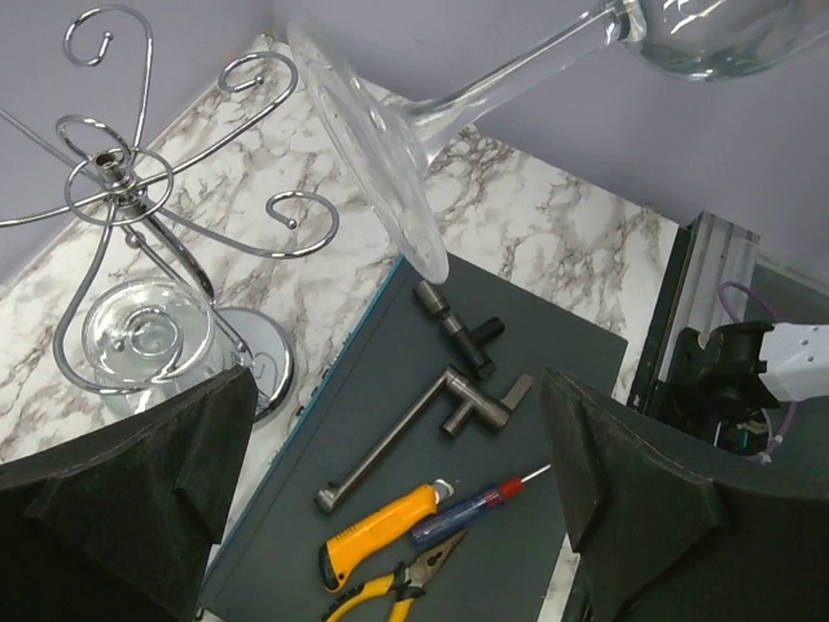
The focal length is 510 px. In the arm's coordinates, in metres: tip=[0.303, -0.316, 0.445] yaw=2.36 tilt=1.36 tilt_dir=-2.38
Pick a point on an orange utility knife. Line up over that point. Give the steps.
Orange utility knife: at (376, 531)
Where the gripper would land: (361, 521)
Offset right in the image ~ 0.013 m
Offset up in the image ~ -0.009 m
Image right, in the arm's axes = (cos(yaw), sin(yaw)) = (cos(2.36), sin(2.36)) = (-0.710, 0.704)
Image up, in the arm's axes = (-sin(yaw), cos(yaw)) = (-0.704, -0.710)
Move = offset right * image right + offset up * image up = 0.013 * (-0.710, 0.704) + (-0.009) * (-0.704, -0.710) = (-0.003, 0.016) m
Goal = tip + move = (0.303, -0.316) + (-0.003, 0.016) = (0.300, -0.300) m
Distance to move = sqrt((-0.003)**2 + 0.016**2) = 0.016 m
Lined up to begin with (within 0.02 m)? 0.016 < 0.02, so yes
